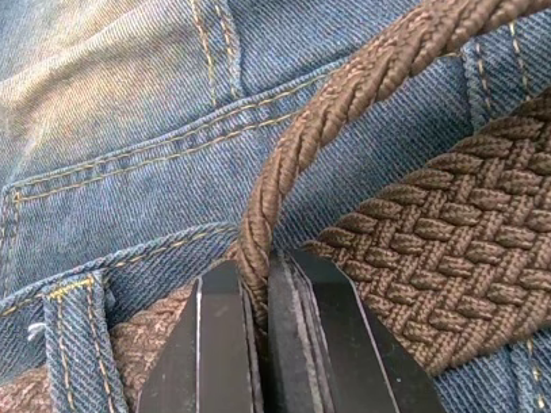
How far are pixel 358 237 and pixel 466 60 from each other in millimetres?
41

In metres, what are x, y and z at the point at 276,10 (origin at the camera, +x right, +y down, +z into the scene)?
(0.000, -0.050, 0.140)

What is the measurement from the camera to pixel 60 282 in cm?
12.0

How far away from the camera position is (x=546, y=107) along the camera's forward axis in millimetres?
94

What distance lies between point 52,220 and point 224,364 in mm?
108

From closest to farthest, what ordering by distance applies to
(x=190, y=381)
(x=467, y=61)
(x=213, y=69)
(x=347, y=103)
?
1. (x=190, y=381)
2. (x=347, y=103)
3. (x=467, y=61)
4. (x=213, y=69)

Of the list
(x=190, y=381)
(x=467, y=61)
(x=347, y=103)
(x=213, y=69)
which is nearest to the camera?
(x=190, y=381)

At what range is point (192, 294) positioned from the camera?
77 mm

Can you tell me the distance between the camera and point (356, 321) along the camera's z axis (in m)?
0.072

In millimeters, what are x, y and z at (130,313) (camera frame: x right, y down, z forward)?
(-33, 24, 115)

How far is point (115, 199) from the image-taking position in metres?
0.143

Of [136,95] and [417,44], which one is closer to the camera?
[417,44]

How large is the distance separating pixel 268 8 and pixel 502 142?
74 millimetres

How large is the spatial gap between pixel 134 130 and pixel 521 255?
10.6cm

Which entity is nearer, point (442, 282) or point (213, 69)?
point (442, 282)

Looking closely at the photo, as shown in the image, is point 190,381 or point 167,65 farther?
point 167,65

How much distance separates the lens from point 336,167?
117mm

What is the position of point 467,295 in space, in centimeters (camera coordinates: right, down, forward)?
(3.1, 1.5, 8.9)

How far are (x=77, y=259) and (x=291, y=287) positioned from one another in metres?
0.083

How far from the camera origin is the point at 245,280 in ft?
0.275

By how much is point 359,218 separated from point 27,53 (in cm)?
16.3

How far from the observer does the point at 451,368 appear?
0.293 feet

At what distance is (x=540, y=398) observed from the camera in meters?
0.083
